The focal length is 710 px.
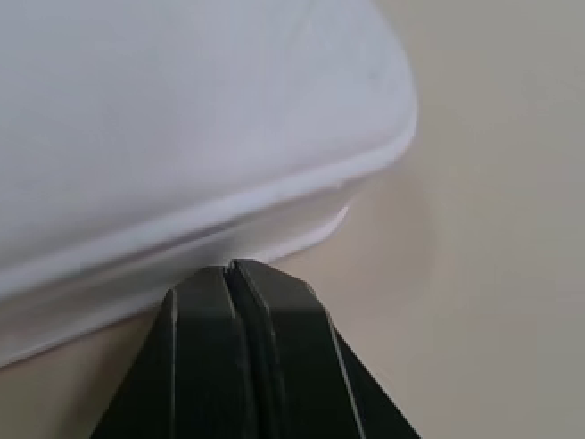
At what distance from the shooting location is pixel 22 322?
0.077 metres

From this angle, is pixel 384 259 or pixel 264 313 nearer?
pixel 264 313

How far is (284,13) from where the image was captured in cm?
9.8

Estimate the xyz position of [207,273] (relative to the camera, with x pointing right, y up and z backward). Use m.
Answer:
(-0.010, -0.006, -0.079)

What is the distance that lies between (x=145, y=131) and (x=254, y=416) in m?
0.036

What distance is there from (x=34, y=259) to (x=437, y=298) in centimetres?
6.7

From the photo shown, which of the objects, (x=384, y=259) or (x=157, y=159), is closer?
(x=157, y=159)

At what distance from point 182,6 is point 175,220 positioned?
0.107 ft

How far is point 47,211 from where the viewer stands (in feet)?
0.232

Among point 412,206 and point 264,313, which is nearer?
point 264,313

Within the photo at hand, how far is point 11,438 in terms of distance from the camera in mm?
85

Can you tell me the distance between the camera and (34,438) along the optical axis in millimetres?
86

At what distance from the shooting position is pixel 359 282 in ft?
0.361

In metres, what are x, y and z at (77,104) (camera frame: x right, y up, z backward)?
(-0.025, 0.014, -0.081)

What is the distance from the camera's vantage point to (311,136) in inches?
3.46

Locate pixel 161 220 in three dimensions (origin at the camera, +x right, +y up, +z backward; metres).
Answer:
(-0.014, 0.000, -0.076)

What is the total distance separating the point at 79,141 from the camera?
7.7 cm

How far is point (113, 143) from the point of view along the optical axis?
0.257 feet

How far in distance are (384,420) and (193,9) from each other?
0.058m
